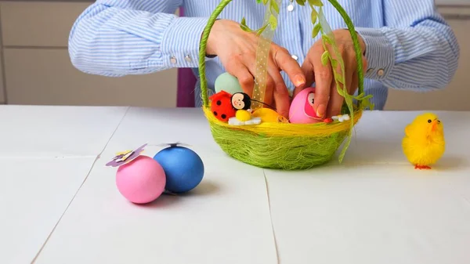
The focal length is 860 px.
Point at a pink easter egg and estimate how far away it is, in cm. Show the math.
Location: (141, 180)
Edges: (116, 184), (164, 176)
Apparent size = sqrt((164 - 116)**2 + (184 - 176)**2) = 49 px
Physical size ~ 4.6 cm
Distance = focal length * physical size / apparent size = 860 * 4.6 / 49 = 80.7 cm
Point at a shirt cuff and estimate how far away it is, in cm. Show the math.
Location: (377, 53)
Edges: (370, 28), (383, 78)
Apparent size = sqrt((383 - 370)**2 + (78 - 28)**2) = 52 px
Physical size ~ 6.2 cm
Distance = focal length * physical size / apparent size = 860 * 6.2 / 52 = 102.5 cm
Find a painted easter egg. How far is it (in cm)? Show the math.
Location: (180, 168)
Edges: (167, 148), (193, 188)
Apparent size = sqrt((193 - 167)**2 + (188 - 148)**2) = 48 px
Physical size ~ 4.6 cm
Distance = focal length * physical size / apparent size = 860 * 4.6 / 48 = 82.4 cm
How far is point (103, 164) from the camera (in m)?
0.907
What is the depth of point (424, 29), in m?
1.152
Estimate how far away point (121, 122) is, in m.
1.063
